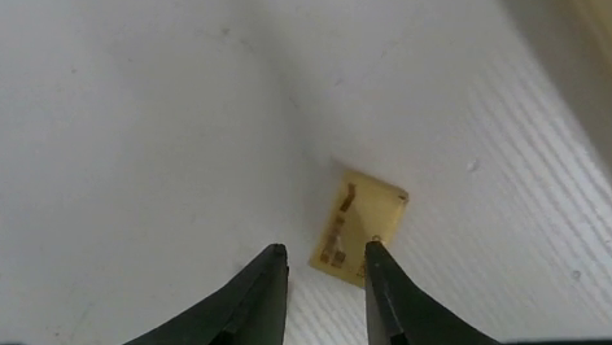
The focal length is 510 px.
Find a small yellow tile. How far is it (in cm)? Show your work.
Position in the image: (361, 226)
Edges: (339, 278), (379, 179)
Span in the image = sqrt((379 - 339)^2 + (278 - 179)^2) = 107 px
Real span ≈ 3.4 cm
Distance from the camera = focal length * real span / span in the image = 510 * 3.4 / 107 = 16.2 cm
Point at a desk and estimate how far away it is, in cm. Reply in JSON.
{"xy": [122, 66], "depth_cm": 17.1}
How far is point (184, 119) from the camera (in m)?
0.171
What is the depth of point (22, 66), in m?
0.176
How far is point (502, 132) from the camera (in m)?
0.159
